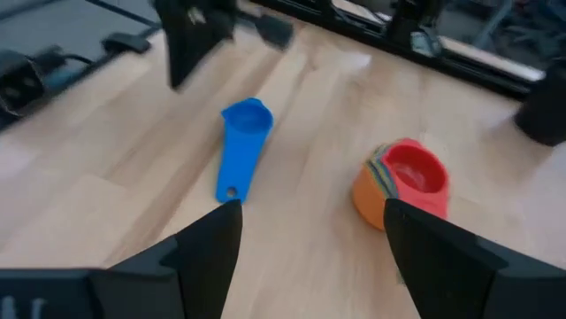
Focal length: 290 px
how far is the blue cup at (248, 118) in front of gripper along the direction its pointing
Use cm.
22.2
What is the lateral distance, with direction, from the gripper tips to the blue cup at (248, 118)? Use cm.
5.0 to the left
